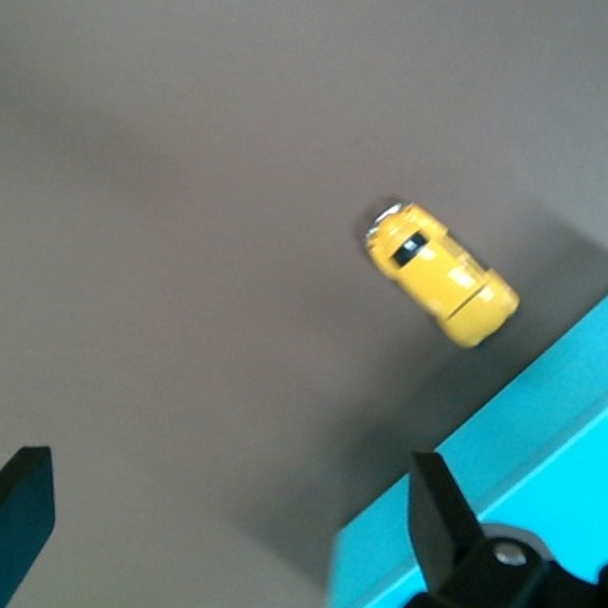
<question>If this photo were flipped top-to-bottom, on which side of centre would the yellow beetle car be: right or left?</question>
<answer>Right.</answer>
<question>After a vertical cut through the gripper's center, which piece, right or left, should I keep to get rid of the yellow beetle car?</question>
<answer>Left.</answer>
